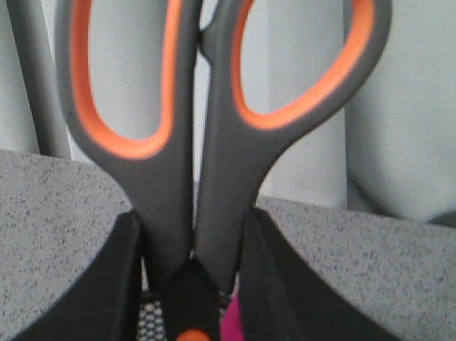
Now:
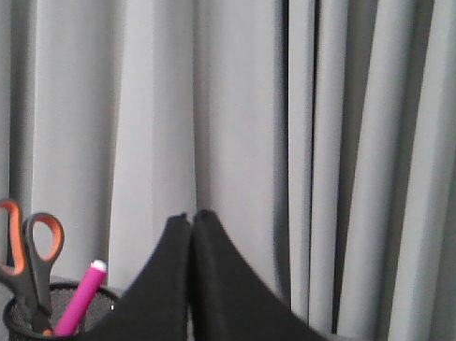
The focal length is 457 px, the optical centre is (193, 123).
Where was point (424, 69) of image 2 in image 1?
out of view
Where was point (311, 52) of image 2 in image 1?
out of view
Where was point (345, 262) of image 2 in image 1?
out of view
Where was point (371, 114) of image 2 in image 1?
out of view
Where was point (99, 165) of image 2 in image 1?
out of view
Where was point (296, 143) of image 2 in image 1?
out of view
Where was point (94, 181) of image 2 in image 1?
[148, 19]
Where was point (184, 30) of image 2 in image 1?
out of view
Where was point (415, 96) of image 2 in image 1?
out of view
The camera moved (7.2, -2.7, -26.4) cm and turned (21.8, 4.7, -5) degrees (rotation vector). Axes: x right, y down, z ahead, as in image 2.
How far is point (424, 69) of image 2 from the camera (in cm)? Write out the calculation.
Match in image 1: out of view, so can't triangulate
Depth ≈ 53.4 cm
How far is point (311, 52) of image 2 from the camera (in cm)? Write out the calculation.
Match in image 1: out of view, so can't triangulate
Depth ≈ 54.7 cm
